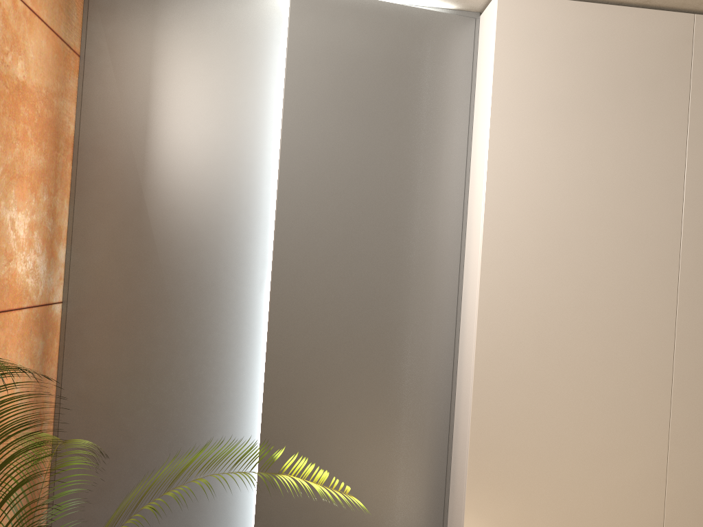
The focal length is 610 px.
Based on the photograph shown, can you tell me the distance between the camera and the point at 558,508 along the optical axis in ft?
7.68

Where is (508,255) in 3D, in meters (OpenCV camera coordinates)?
(0.60, -0.03, 2.33)

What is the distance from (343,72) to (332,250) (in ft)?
2.30

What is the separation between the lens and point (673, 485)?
93.9 inches

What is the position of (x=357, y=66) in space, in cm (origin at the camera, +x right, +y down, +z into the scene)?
(2, -78, 241)

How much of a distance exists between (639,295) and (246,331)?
1554 millimetres

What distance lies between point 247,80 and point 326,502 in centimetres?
171

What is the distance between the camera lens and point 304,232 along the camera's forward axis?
236cm

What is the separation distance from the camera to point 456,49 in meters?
2.52

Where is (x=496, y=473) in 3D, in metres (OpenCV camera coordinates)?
(0.55, 0.80, 2.32)

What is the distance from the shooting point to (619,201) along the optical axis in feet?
7.77

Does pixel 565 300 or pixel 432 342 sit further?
pixel 432 342

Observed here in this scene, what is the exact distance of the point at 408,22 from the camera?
2.46 m

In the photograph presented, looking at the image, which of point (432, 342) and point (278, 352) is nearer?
point (278, 352)

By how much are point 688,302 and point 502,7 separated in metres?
1.36

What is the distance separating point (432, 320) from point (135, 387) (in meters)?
1.22

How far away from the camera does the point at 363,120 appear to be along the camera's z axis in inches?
95.3

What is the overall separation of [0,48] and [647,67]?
2.27 metres

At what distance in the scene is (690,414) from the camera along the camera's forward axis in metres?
2.39

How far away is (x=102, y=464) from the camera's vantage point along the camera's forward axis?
2.40 m
